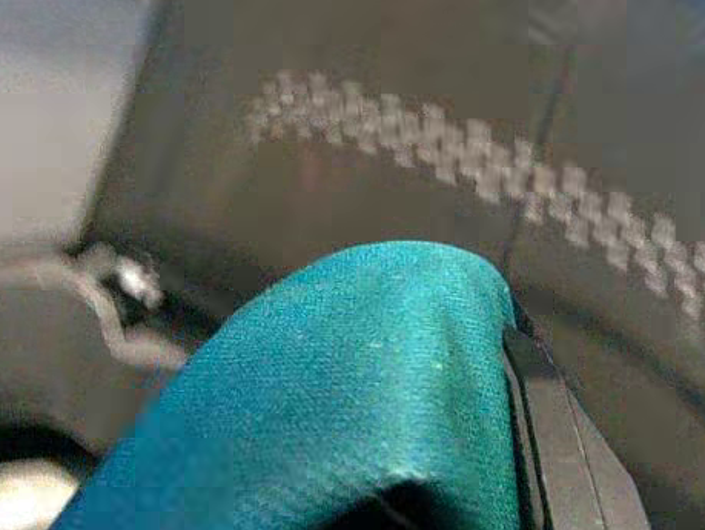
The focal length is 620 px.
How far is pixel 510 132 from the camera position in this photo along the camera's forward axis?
27.5cm

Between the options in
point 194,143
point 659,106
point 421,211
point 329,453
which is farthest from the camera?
point 194,143

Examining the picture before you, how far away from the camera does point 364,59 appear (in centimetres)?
30.2

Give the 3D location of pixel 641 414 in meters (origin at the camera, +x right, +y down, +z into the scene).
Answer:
(0.124, 0.064, 0.262)

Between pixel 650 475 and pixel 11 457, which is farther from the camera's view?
pixel 11 457

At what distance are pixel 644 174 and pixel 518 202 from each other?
53 millimetres

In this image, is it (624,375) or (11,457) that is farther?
(11,457)

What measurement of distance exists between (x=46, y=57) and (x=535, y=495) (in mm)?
542

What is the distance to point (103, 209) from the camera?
15.38 inches

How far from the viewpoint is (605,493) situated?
0.222 ft

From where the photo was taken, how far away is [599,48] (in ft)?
0.83

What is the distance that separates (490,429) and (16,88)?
1.742ft

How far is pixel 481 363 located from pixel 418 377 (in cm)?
1.4

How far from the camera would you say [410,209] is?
0.989 ft

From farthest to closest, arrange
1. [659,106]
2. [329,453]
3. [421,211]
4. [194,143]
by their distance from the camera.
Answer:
[194,143] > [421,211] > [659,106] > [329,453]

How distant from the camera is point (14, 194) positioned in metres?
0.53

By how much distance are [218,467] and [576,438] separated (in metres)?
0.04

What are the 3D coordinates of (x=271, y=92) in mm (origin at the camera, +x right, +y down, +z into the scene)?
(-43, -91, 329)

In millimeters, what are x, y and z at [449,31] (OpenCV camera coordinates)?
(44, -107, 282)

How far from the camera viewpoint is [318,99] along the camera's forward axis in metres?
0.32

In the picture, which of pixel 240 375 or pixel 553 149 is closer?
pixel 240 375

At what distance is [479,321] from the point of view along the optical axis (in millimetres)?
86

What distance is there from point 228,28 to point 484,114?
149 mm
